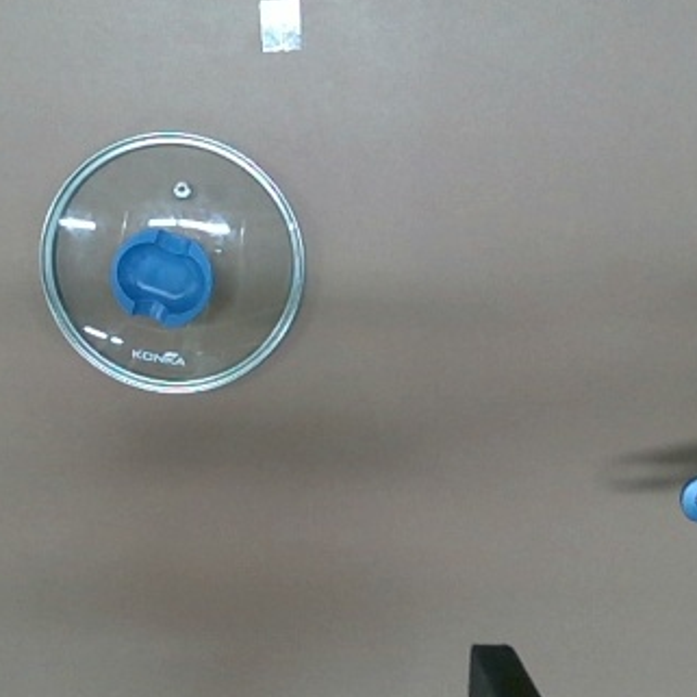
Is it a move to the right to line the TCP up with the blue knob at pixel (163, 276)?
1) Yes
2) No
2)
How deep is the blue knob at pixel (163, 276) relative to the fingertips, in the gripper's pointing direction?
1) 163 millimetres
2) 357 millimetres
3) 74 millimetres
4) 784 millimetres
2)
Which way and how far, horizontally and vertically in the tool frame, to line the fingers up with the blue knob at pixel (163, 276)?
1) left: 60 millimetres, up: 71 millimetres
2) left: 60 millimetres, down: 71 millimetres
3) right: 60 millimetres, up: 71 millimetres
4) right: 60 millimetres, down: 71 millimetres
1)
